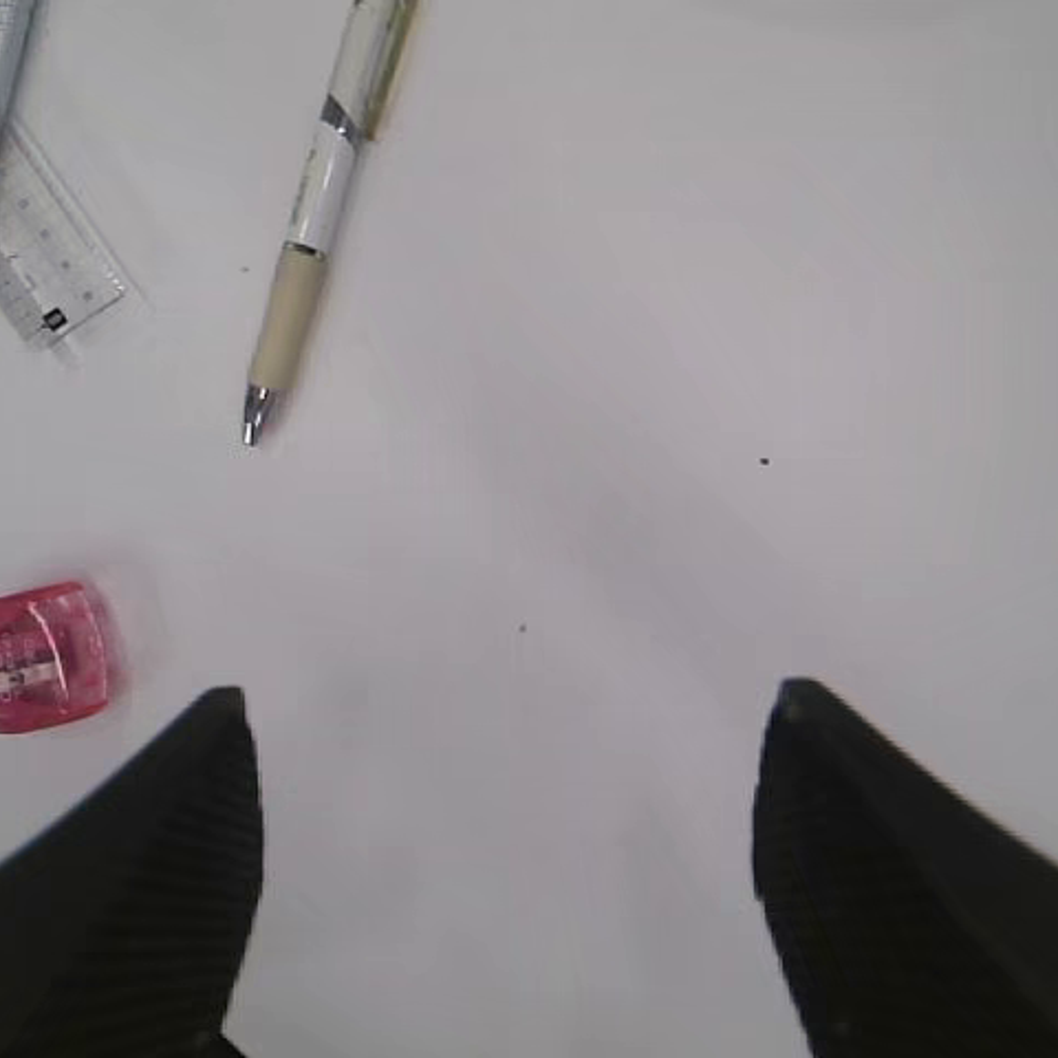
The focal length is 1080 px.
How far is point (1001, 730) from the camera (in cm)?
29.4
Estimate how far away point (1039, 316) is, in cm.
29.3
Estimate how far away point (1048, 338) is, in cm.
29.3
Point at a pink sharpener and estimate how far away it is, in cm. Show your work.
Pixel: (20, 657)
Endpoints: (12, 596), (45, 728)
Apparent span = √((45 − 12)² + (728 − 596)²) = 136 px
Physical span ≈ 3.6 cm
Depth = focal length × physical span ÷ apparent span = 1080 × 3.6 ÷ 136 = 28.6 cm
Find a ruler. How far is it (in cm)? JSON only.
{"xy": [34, 254], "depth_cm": 29.7}
